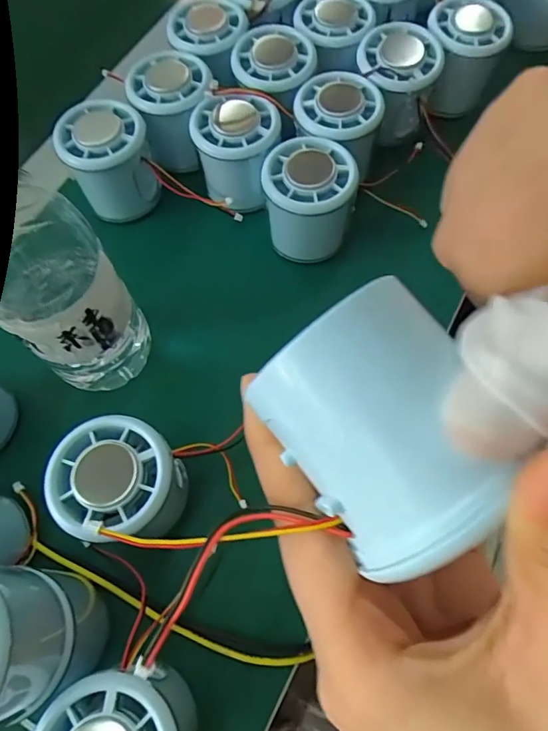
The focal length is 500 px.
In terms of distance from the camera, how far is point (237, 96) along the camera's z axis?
32.0 cm

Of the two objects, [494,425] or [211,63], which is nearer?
[494,425]

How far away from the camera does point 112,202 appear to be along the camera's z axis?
0.339 m

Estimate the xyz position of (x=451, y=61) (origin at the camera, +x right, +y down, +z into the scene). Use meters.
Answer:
(0.123, -0.211, 0.347)

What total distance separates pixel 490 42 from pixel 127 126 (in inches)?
9.96

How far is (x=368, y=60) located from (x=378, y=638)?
1.158 feet

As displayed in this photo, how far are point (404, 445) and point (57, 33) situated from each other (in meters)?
0.860

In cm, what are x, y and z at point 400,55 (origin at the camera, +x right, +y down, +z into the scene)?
(8.5, -20.9, 33.6)

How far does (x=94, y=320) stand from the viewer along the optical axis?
238mm

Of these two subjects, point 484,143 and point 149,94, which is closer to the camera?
point 484,143

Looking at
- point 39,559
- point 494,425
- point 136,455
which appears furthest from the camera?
point 39,559

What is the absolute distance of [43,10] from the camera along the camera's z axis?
2.271 ft

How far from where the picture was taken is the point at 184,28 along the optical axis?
0.356 m

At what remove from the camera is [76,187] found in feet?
1.136

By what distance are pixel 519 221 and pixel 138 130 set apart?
269mm

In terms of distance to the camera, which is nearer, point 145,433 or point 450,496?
point 450,496

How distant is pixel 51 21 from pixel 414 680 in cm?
88.3

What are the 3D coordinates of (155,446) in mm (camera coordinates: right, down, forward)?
(-55, 38, 234)

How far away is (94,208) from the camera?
13.90 inches

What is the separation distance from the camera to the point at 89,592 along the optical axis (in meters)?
0.258

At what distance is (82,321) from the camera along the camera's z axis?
232 millimetres

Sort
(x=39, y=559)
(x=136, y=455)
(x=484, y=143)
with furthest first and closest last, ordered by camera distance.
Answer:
(x=39, y=559) → (x=136, y=455) → (x=484, y=143)

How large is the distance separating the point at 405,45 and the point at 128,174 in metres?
0.206
